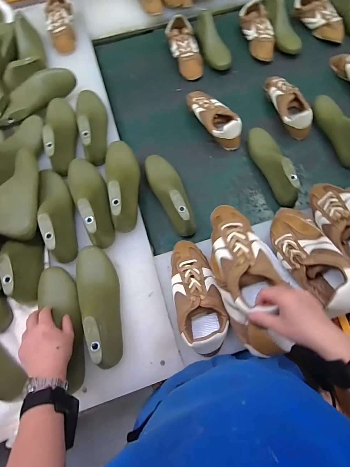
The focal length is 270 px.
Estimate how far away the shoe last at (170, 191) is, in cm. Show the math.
Edges: (148, 155), (194, 234)
Physical size across the line of sight ≈ 22.5 cm
Size in the image = sqrt((194 - 148)^2 + (234 - 155)^2) = 91 px
Depth = focal length * physical size / size in the image = 270 * 22.5 / 91 = 66.8 cm
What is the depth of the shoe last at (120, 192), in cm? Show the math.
Edges: (120, 140), (127, 232)
Physical size across the line of sight ≈ 21.8 cm
Size in the image = sqrt((127 - 120)^2 + (232 - 140)^2) = 92 px
Depth = focal length * physical size / size in the image = 270 * 21.8 / 92 = 64.0 cm
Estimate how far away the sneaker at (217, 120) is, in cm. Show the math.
Edges: (189, 93), (239, 147)
Physical size across the line of sight ≈ 21.2 cm
Size in the image = sqrt((239 - 189)^2 + (147 - 93)^2) = 74 px
Depth = focal length * physical size / size in the image = 270 * 21.2 / 74 = 77.4 cm
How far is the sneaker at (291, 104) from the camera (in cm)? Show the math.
Edges: (270, 76), (305, 138)
Physical size across the line of sight ≈ 20.5 cm
Size in the image = sqrt((305 - 270)^2 + (138 - 76)^2) = 71 px
Depth = focal length * physical size / size in the image = 270 * 20.5 / 71 = 78.0 cm
